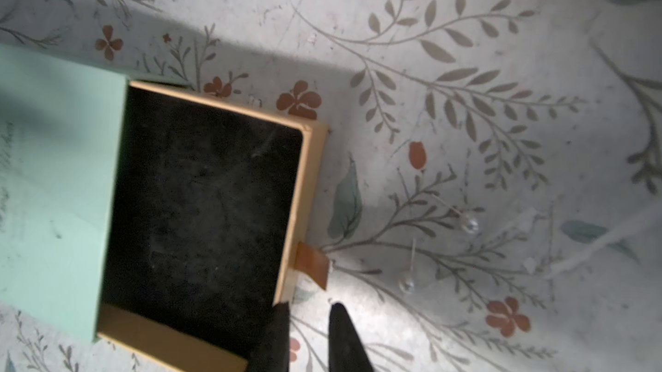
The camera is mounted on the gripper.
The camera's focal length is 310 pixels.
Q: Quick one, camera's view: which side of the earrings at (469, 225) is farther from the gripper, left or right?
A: right
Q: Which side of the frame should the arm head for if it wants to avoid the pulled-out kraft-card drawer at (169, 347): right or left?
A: right
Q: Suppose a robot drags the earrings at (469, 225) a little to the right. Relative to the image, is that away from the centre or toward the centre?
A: away from the centre
